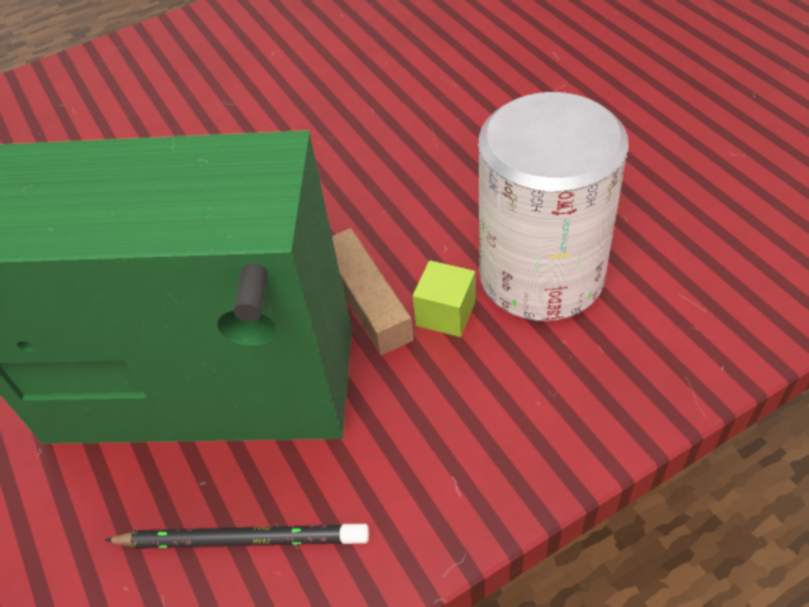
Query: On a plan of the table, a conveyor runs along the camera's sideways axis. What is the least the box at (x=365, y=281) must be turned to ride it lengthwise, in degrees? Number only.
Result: 63
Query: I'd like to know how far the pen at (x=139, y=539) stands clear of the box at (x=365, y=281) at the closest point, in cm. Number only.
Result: 10.3
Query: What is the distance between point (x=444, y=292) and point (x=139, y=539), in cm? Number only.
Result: 20.2
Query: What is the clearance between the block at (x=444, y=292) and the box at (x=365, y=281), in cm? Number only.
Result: 0.6
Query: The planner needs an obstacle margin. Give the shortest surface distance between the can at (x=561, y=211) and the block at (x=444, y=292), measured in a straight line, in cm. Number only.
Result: 0.7
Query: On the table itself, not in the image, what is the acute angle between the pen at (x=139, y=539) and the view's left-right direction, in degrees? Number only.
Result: 0
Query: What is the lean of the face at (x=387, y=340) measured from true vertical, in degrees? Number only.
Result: 0
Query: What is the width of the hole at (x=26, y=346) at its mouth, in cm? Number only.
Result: 0.8
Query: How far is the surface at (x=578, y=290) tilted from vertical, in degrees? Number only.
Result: 0
